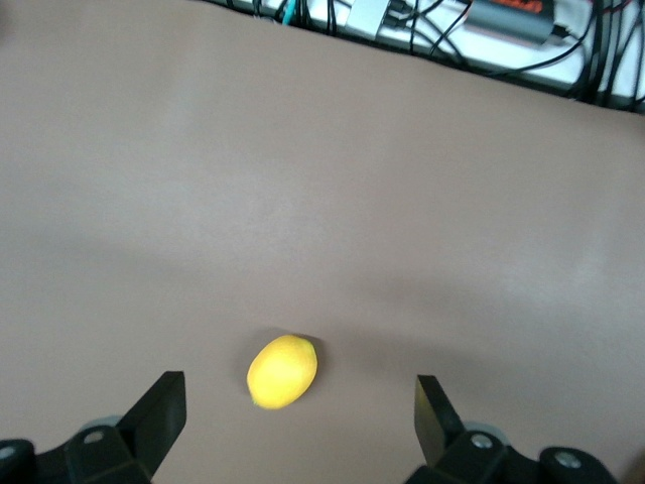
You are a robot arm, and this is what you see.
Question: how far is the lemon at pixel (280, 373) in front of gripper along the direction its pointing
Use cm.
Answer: 24.0 centimetres

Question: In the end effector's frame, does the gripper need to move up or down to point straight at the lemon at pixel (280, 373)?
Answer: down

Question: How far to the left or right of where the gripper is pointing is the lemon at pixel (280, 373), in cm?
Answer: 3.8 centimetres to the left

